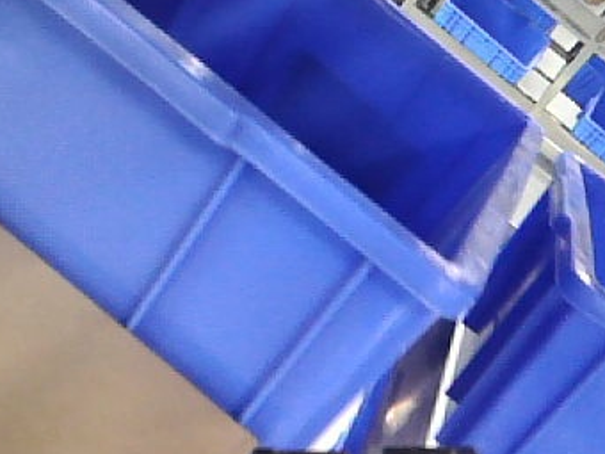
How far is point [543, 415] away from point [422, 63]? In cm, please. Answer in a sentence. The vector from point [543, 415] to point [422, 63] has a length of 35.3 cm.
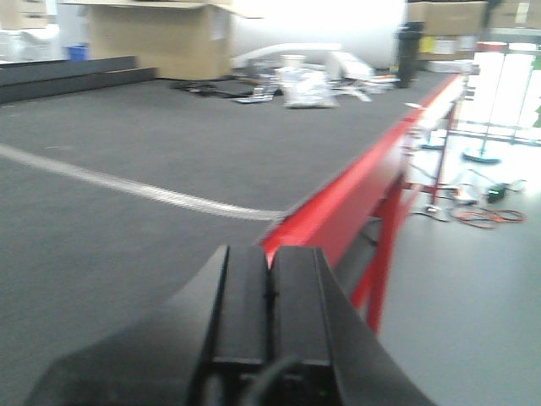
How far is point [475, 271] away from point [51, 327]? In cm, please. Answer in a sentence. The vector from point [475, 271] to point [51, 327] has a length of 217.1 cm.
